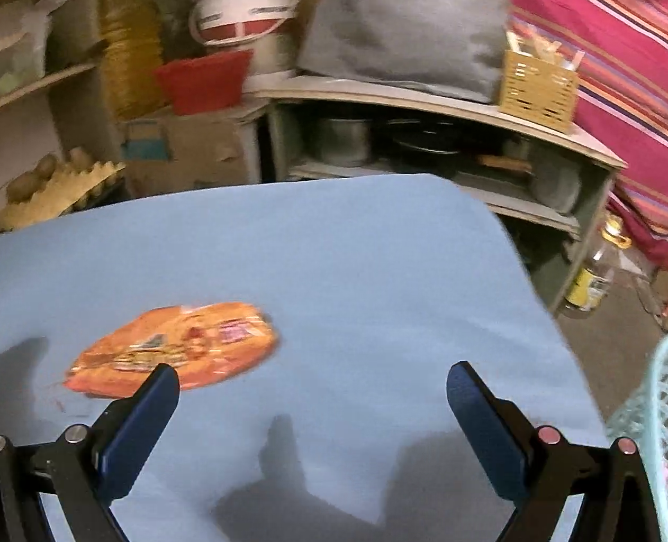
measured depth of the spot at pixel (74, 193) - 51.8 cm
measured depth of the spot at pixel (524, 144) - 66.2 cm
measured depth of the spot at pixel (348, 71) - 69.3 cm
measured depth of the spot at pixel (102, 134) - 57.2 cm
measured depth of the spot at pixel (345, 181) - 37.3 cm
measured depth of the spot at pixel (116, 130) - 57.9 cm
